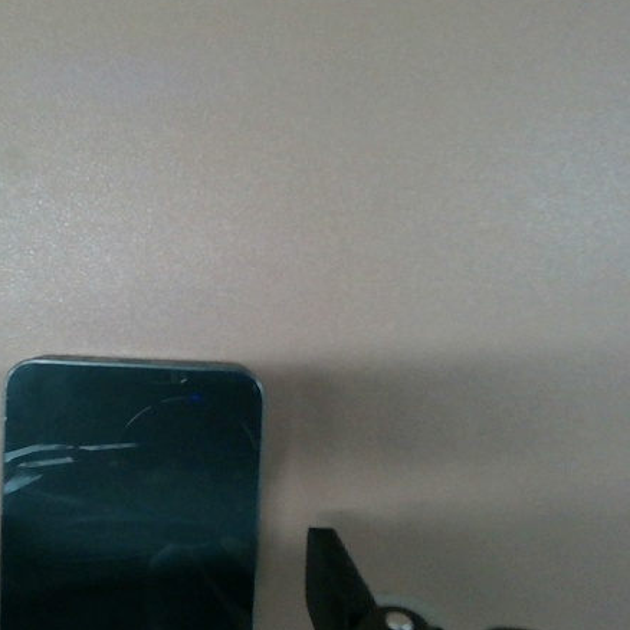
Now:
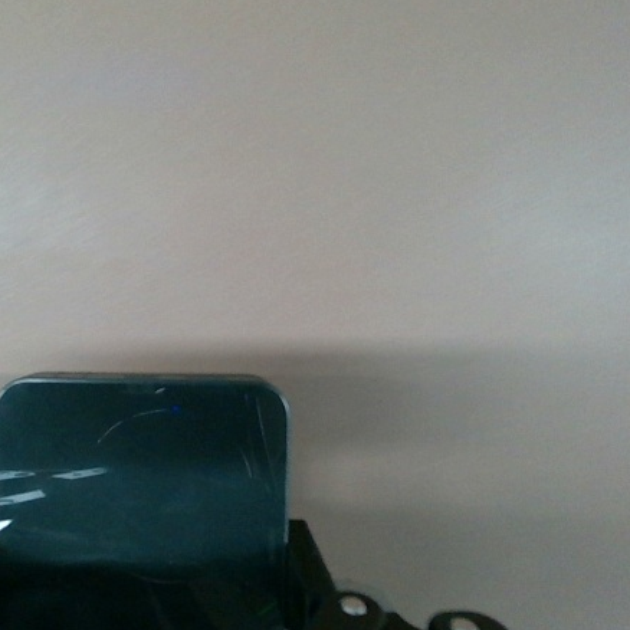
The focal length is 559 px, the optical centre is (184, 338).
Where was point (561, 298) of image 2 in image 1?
out of view
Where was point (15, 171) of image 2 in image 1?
[178, 26]
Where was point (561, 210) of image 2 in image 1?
out of view
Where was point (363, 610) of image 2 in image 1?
on the gripper
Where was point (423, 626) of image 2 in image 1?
on the gripper
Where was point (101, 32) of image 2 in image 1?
out of view
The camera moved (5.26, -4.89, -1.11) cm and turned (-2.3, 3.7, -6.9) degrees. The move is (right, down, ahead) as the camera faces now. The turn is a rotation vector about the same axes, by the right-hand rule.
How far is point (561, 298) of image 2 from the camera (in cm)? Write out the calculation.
Match in image 1: out of view, so can't triangulate
Depth ~ 17.9 cm
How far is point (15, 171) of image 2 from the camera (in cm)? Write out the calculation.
Match in image 1: (178, 26)
Lens distortion: small
Corrected for the turn = (178, 26) rotated by (2.3, -3.7, 6.9) degrees = (181, -5)
Parallax in y = -5 - 171 = -176 px
Pixels from centre = -5 - 338 = -343 px
Depth = (focal length * move down - pixels from centre * move ahead) / parallax = (559 * (-4.89) - (-343) * (-1.11)) / (-176) = (-2733.51 - 380.73) / (-176) = -3114.24 / (-176) = 17.7 cm
